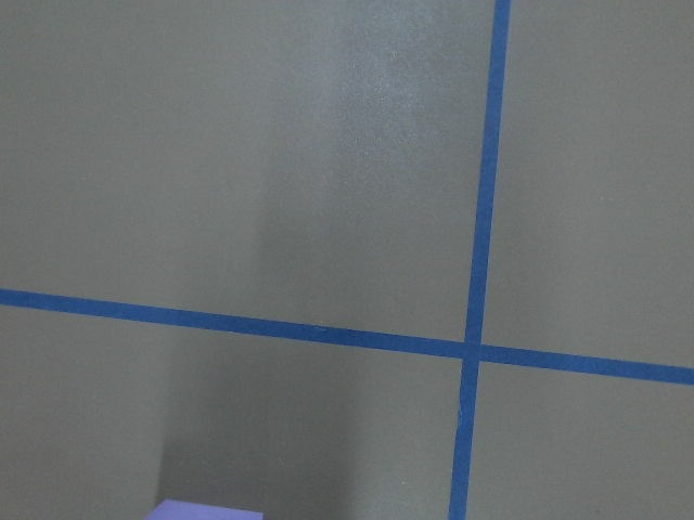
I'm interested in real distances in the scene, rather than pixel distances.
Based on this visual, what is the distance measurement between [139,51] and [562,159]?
28.5 centimetres

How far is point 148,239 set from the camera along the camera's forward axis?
0.318 meters

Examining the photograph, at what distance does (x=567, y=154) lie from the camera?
12.44 inches

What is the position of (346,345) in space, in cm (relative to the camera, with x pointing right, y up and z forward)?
(0.0, -5.3, 30.8)

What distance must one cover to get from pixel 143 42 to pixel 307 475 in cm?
29.8

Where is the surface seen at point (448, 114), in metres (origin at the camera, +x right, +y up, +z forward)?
(0.065, 0.092, 0.321)

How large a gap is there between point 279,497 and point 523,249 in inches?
8.33

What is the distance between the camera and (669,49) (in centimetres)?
32.1

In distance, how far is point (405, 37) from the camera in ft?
1.074

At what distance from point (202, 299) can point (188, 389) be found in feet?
0.183

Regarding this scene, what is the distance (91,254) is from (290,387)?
15.2 centimetres

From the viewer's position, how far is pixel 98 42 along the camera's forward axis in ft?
1.094

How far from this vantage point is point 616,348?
30.3 cm

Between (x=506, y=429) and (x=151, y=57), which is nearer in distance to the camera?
(x=506, y=429)

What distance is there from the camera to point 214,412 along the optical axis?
12.03 inches

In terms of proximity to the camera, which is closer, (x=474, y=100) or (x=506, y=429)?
(x=506, y=429)

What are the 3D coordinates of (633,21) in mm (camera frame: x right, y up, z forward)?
(186, 154, 323)

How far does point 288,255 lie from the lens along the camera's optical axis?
31.5cm

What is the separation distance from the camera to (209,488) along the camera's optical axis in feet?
0.987

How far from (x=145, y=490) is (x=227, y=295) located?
127 millimetres

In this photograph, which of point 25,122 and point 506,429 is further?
point 25,122
